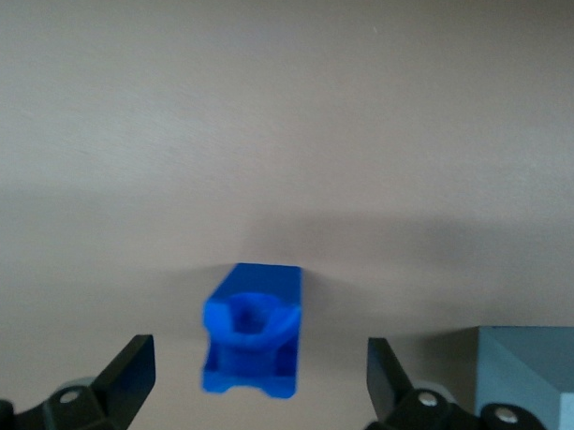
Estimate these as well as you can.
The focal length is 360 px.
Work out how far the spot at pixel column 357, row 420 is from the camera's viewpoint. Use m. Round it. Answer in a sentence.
The spot at pixel column 357, row 420 appears at a camera distance of 0.25 meters.
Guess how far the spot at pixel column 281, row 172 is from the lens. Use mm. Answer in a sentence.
Measured from the camera, the spot at pixel column 281, row 172 is 239 millimeters away.
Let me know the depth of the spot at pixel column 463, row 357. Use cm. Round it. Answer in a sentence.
In camera coordinates, the spot at pixel column 463, row 357 has a depth of 25 centimeters.
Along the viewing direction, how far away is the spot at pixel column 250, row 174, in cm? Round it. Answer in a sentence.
The spot at pixel column 250, row 174 is at a depth of 24 centimeters.
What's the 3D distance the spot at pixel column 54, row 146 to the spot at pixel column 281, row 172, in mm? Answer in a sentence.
The real-world distance between the spot at pixel column 54, row 146 and the spot at pixel column 281, row 172 is approximately 154 millimeters.
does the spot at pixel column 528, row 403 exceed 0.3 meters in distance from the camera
Nope.
